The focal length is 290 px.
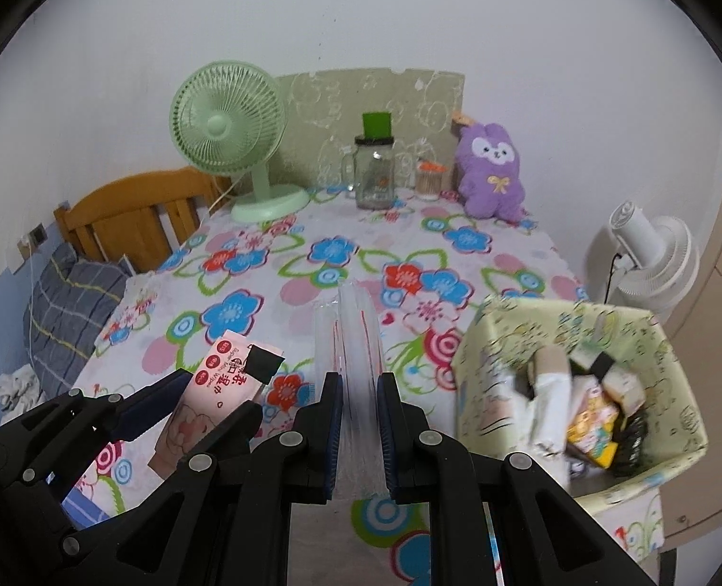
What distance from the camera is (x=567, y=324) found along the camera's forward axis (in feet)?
0.632

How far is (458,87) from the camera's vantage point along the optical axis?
1.574 feet

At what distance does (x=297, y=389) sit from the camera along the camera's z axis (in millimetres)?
255

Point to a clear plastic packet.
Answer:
(351,335)

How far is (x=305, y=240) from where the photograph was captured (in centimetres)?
46.7

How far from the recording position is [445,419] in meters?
0.225

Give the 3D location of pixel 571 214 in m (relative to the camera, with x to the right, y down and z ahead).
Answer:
(0.555, -0.215, 0.608)

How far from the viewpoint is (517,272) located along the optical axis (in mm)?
382

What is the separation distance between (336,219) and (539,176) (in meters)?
0.497

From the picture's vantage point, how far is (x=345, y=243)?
0.451m

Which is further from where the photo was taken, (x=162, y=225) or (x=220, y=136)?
(x=162, y=225)

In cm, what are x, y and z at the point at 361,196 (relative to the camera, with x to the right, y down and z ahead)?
(0.1, -18.2, 53.3)

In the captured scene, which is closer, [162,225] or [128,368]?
[128,368]

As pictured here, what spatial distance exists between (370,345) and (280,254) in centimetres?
34.0

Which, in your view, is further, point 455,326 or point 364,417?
point 455,326

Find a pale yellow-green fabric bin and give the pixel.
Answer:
(512,363)

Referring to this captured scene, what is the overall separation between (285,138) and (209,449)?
2.190 ft

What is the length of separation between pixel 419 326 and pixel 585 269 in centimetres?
74.2

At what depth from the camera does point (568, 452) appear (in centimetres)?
15.1
